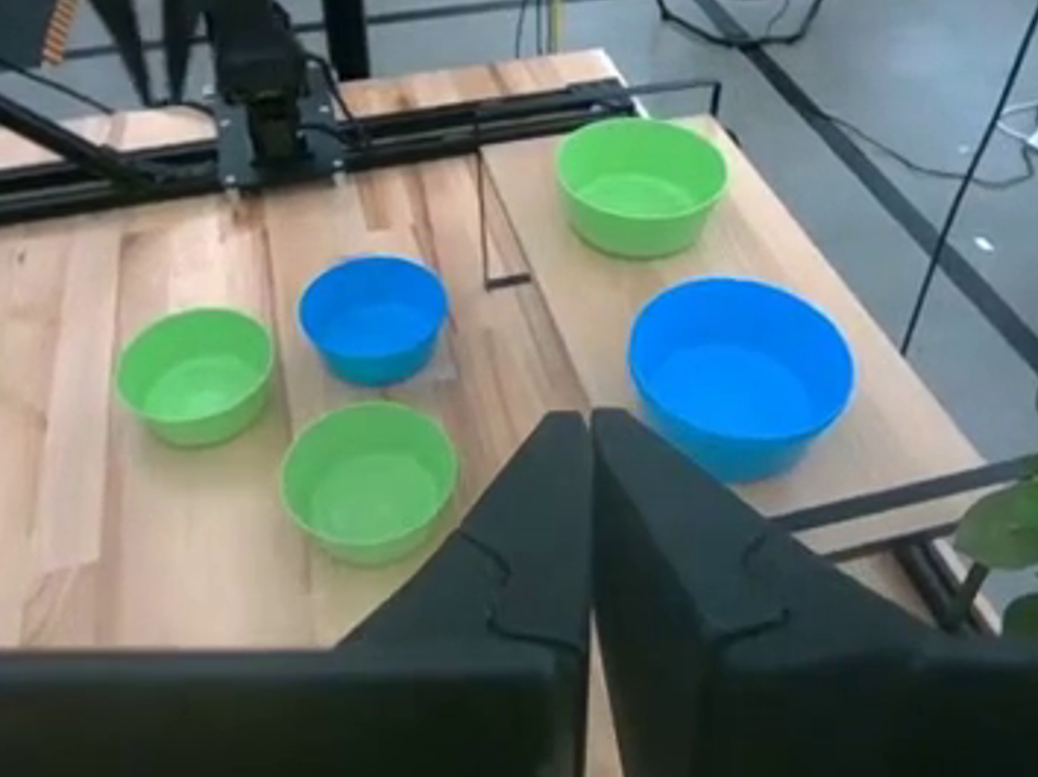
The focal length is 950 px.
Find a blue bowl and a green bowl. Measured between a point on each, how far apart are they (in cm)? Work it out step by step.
Blue bowl: at (373, 306), depth ≈ 82.2 cm
Green bowl: at (640, 168), depth ≈ 69.9 cm
Difference in the image plane ≈ 23.6 cm
Depth difference = 82.2 − 69.9 = 12.3 cm
Total distance = √(difference in the image plane² + depth difference²) = √(23.6² + 12.3²) = 26.6 cm
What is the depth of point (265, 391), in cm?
72.5
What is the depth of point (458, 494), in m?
0.68
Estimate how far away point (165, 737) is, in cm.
3.5
